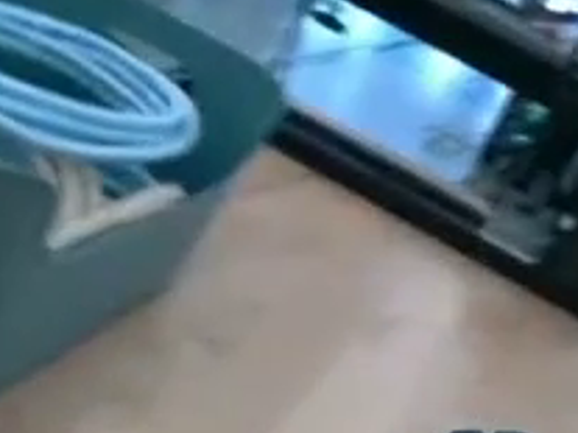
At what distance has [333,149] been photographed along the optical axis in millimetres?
803

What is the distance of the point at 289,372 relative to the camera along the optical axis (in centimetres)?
47.4

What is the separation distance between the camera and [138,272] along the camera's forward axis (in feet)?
1.392

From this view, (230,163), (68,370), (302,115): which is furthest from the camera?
(302,115)

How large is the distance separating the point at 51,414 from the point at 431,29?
805mm

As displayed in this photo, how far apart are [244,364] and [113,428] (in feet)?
0.321

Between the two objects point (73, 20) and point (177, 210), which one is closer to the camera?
point (177, 210)

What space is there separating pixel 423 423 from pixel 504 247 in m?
0.296

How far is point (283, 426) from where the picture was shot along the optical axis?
429 millimetres

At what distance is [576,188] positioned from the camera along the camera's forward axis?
0.725 metres

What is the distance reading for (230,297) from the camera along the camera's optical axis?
0.522 meters

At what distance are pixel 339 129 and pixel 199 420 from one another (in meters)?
0.505

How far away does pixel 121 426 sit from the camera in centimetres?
38.6

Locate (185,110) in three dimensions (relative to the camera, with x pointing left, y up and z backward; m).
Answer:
(0.050, 0.052, -0.467)

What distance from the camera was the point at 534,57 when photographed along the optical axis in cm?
101.8

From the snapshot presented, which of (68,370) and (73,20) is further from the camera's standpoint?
(73,20)

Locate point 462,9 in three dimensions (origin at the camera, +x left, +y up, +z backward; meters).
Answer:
(-0.201, 0.236, -1.050)

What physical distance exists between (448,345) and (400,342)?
4.5 centimetres

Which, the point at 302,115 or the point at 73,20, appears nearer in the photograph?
the point at 73,20

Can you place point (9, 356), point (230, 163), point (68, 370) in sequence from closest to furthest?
1. point (9, 356)
2. point (68, 370)
3. point (230, 163)

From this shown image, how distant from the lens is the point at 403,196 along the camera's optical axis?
0.765 m

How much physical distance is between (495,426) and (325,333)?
11.3 cm

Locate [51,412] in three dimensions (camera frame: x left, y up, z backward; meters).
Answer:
(0.096, -0.080, -0.378)
